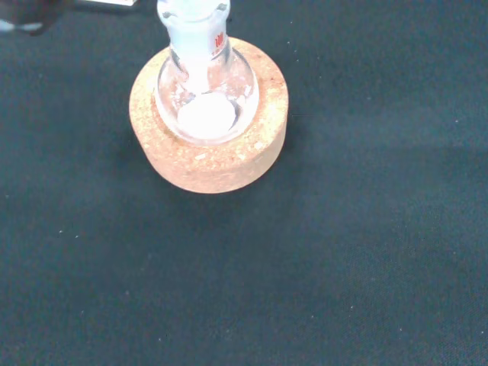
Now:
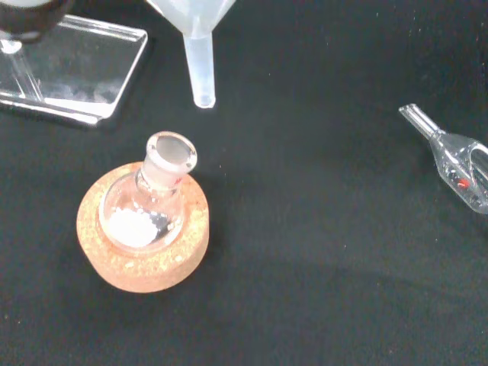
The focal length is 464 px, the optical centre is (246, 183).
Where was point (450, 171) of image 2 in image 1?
out of view
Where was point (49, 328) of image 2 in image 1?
[113, 240]
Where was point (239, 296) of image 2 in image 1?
[332, 189]
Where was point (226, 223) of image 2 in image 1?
[303, 107]
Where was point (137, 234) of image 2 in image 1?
[205, 118]
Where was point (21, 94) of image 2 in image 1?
out of view
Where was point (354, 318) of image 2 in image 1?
[478, 204]
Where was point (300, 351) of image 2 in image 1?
[415, 247]
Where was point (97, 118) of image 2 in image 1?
[133, 0]
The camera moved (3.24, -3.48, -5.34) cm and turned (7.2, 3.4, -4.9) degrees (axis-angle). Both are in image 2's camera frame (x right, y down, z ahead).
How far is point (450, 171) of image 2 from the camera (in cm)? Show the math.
Same point in image 1: out of view, so can't triangulate
Depth ≈ 34.4 cm
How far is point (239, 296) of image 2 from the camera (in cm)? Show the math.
Same point in image 1: (332, 189)
Lens distortion: small
With the camera's turn undone = (332, 189) rotated by (-7.2, -3.4, 4.9) degrees = (301, 254)
Shift in x = 301 - 239 = 62 px
Pixels from centre = 301 - 246 = 55 px
Depth = (focal length * move right - pixels from centre * move ahead) / shift = (464 * 3.24 - 55 * (-5.34)) / 62 = (1503.36 - (-293.7)) / 62 = 1797.06 / 62 = 29.0 cm
